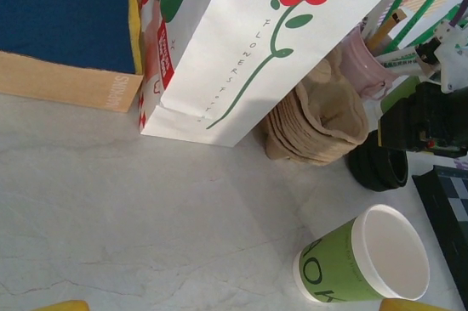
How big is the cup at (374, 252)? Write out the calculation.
True size: about 12.3 cm
Edge pixels: (297, 255), (425, 251)
Apparent size = sqrt((425 - 297)^2 + (255 - 251)^2) = 128 px
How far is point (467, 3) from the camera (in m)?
0.397
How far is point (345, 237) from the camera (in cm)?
29.7
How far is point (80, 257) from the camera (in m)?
0.266
